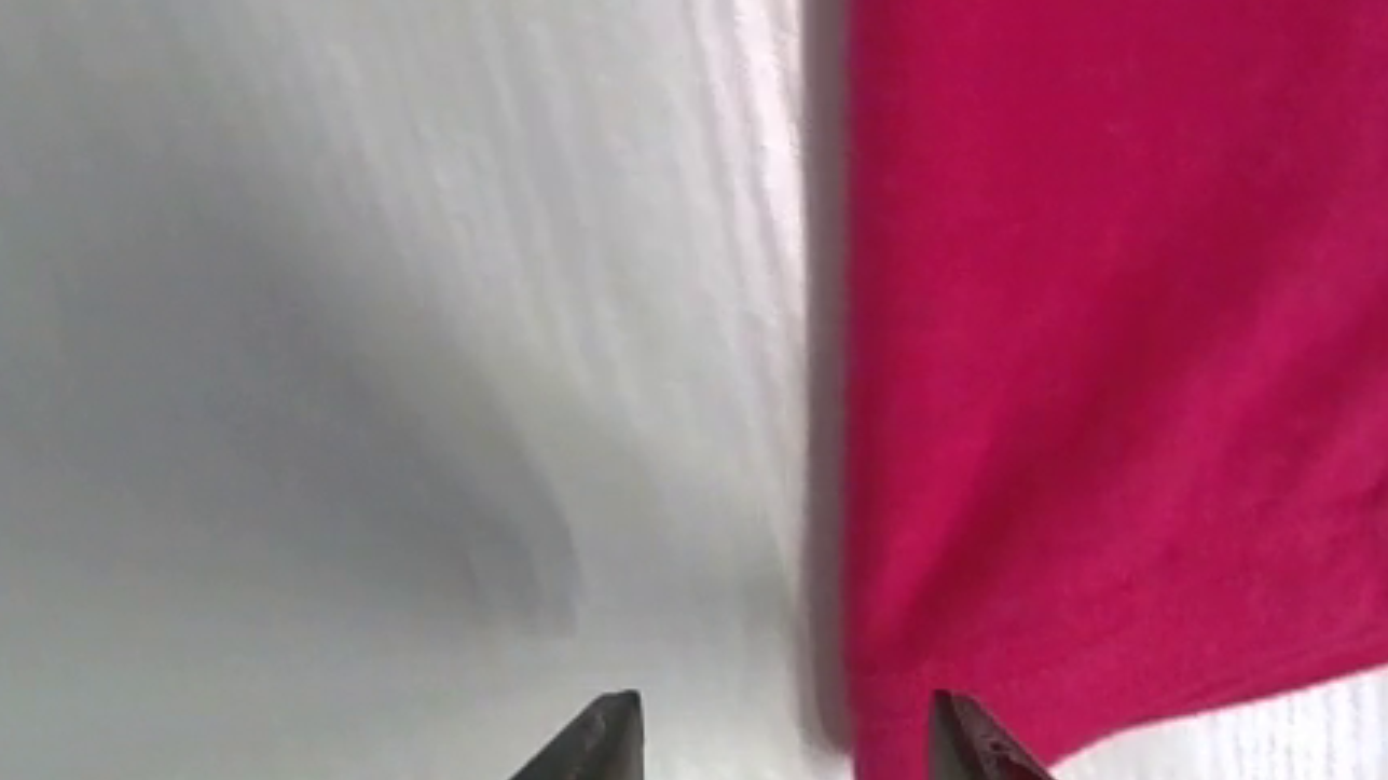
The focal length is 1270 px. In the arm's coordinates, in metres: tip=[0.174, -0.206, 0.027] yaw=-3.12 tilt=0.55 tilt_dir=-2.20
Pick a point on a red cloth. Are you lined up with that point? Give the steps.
Red cloth: pixel (1337, 153)
Going straight down, the gripper lands at: (731, 646)
Gap right in the image ≈ 0.082 m
Gap up in the image ≈ 0.057 m
Image right, in the arm's axes = (cos(yaw), sin(yaw)) = (cos(-3.12), sin(-3.12)) = (-1.000, -0.022)
Image up, in the arm's axes = (-sin(yaw), cos(yaw)) = (0.022, -1.000)
Move = gap right · image right + gap up · image up = 0.082 · (-1.000, -0.022) + 0.057 · (0.022, -1.000) = (-0.081, -0.059) m
New position = tip + move = (0.174, -0.206) + (-0.081, -0.059) = (0.093, -0.265) m
Length of the move = √((-0.081)² + (-0.059)²) = 0.100 m
Lined up (within 0.02 m)? 0.100 ≥ 0.02, so no
